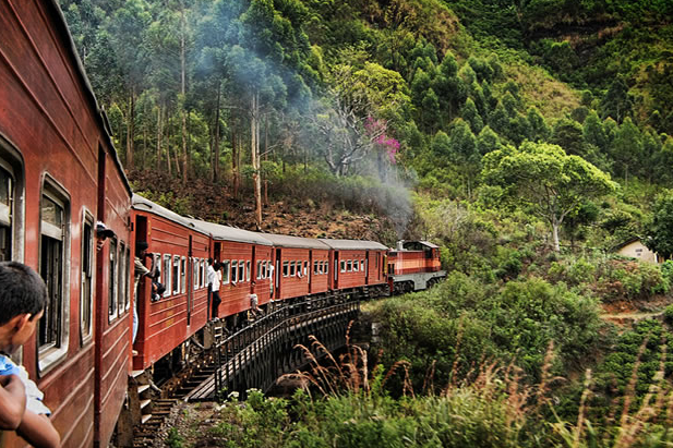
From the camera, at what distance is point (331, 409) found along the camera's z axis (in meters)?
4.85

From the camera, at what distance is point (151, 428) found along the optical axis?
8.09m

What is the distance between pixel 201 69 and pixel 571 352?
82.5 feet

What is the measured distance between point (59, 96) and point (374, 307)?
25.5m

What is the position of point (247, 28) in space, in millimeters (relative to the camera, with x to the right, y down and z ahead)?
(-5174, -11269, 36439)

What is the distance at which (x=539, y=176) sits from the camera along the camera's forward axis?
41.5m

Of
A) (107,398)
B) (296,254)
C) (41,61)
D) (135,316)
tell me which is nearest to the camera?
(41,61)

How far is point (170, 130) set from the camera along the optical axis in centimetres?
4947

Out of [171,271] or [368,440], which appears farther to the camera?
[171,271]

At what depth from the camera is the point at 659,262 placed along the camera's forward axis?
142 ft

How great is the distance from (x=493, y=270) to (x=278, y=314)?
76.9 ft

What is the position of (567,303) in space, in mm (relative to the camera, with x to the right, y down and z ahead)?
(10624, 3666, 28904)

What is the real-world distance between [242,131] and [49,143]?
40652 millimetres

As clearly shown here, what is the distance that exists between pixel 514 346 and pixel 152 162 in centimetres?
3311

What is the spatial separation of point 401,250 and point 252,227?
873 centimetres

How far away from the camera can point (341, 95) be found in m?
47.8

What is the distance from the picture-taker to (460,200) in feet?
202

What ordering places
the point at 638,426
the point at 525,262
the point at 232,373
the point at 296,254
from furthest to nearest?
the point at 525,262, the point at 296,254, the point at 232,373, the point at 638,426

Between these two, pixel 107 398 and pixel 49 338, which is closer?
pixel 49 338

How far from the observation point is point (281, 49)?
124 ft

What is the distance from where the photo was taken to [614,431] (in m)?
4.21

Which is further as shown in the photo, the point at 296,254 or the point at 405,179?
the point at 405,179

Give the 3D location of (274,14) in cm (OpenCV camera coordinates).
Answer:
(-370, -1244, 3756)
